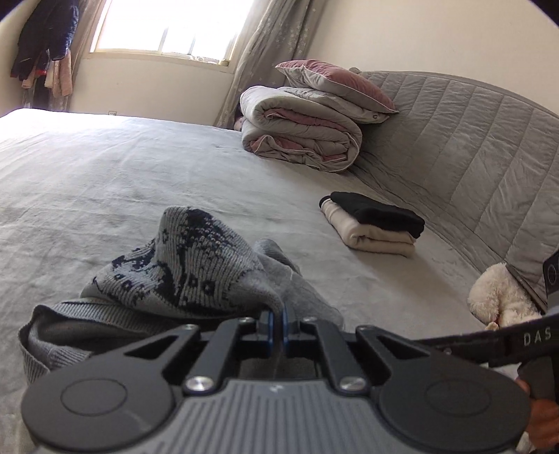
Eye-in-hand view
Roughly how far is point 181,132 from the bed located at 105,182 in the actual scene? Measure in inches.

25.7 in.

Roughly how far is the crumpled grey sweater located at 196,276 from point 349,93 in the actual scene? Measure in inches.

41.0 in.

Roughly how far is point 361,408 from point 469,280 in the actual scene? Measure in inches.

26.1 in.

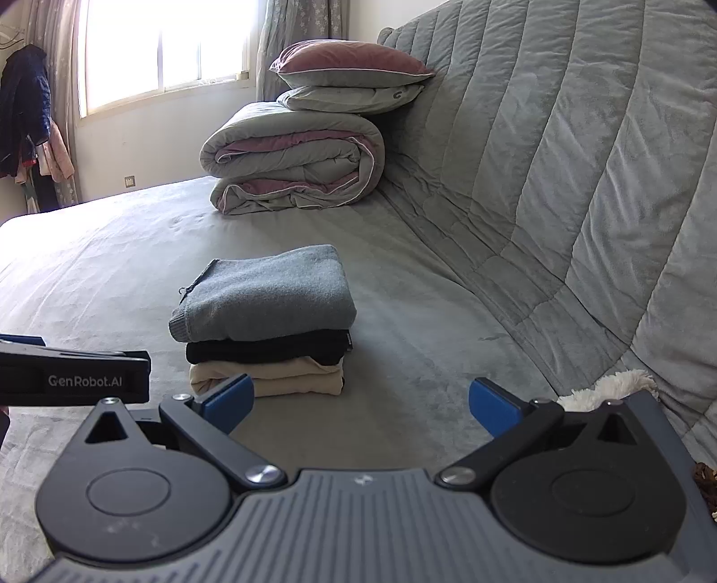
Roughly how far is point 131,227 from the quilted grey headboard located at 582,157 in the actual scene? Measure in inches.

40.5 in.

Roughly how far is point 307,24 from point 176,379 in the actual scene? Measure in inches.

93.9 in.

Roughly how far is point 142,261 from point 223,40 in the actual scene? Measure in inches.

86.9 in.

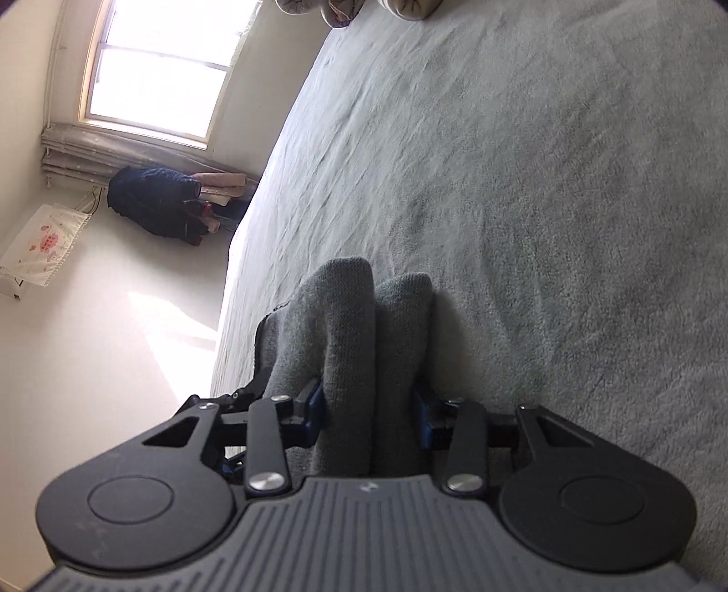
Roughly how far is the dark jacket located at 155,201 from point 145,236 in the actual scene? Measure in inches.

13.4 in.

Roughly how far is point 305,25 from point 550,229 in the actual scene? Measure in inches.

98.1 in.

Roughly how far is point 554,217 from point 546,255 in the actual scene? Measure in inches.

0.7 in.

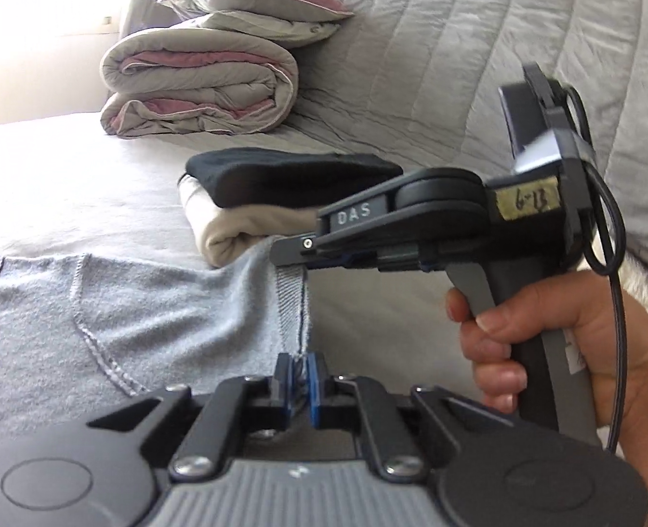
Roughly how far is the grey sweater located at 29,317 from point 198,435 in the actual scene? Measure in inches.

7.8 in.

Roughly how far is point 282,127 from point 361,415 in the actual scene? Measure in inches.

36.4 in.

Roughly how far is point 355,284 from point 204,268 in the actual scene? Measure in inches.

5.0 in.

